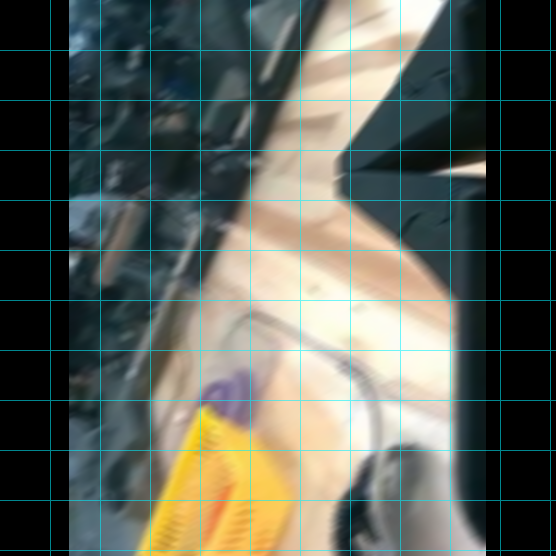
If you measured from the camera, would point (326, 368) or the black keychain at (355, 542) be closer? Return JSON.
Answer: {"answer": "black keychain at (355, 542)"}
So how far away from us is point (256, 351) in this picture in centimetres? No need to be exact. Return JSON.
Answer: {"answer_cm": 52}
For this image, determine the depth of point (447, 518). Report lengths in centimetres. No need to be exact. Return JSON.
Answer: {"answer_cm": 26}
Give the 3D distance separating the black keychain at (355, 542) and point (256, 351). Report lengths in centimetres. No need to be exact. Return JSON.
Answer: {"answer_cm": 25}
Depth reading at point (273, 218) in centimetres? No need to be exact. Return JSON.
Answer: {"answer_cm": 60}
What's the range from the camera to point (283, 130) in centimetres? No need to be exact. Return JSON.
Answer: {"answer_cm": 68}
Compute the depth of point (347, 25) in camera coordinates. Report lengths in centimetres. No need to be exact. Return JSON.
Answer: {"answer_cm": 61}
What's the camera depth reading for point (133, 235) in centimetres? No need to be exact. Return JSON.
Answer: {"answer_cm": 199}
